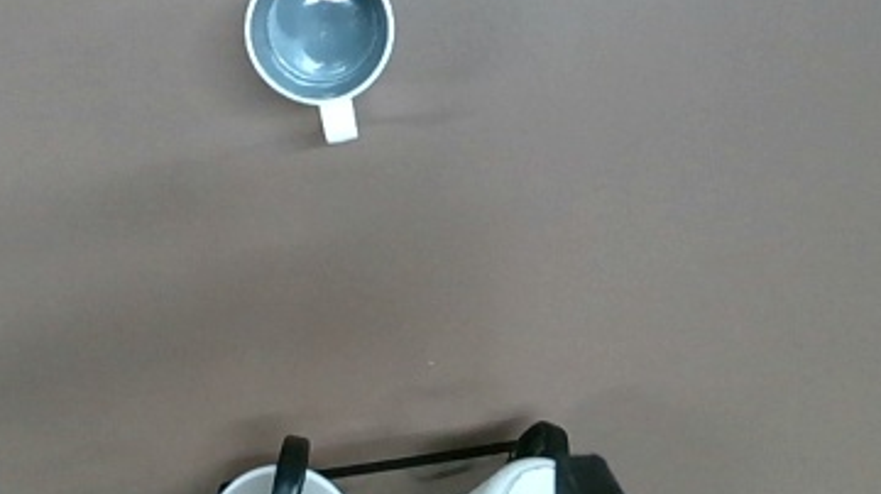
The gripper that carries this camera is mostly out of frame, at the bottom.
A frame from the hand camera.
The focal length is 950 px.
The distance from the fingertips to the loop handle @ column 338, row 123 is 40.1 centimeters.
